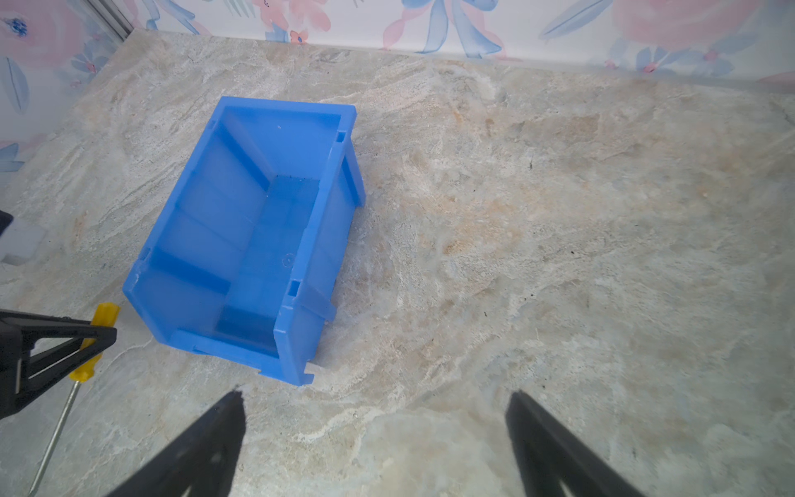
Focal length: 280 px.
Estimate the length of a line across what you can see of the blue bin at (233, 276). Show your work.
Real span ≈ 24.0 cm
Edges: (212, 354), (290, 102)
Apparent span = √((290 − 212)² + (354 − 102)²) = 264 px
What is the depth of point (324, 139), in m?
0.301
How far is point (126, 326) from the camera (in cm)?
34.1
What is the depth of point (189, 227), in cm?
27.5
